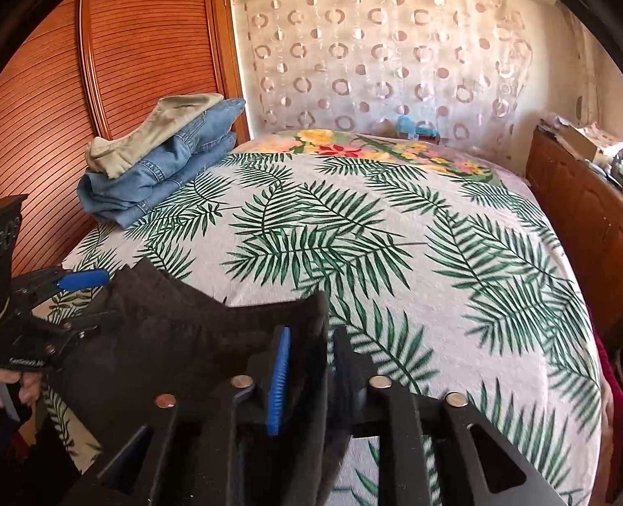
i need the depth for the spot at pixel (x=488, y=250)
Around 20cm.
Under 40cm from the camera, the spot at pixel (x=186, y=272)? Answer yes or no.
Yes.
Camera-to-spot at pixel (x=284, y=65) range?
Around 161cm.
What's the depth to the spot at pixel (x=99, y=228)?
Around 32cm.
